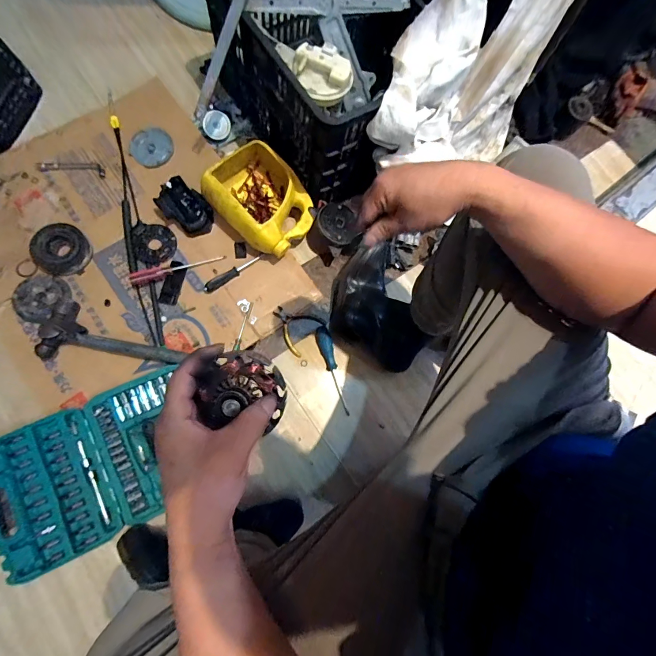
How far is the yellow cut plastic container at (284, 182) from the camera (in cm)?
77.1
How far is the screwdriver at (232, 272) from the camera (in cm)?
78.3
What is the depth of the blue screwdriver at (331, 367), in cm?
75.9
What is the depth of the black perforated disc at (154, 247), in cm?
77.5
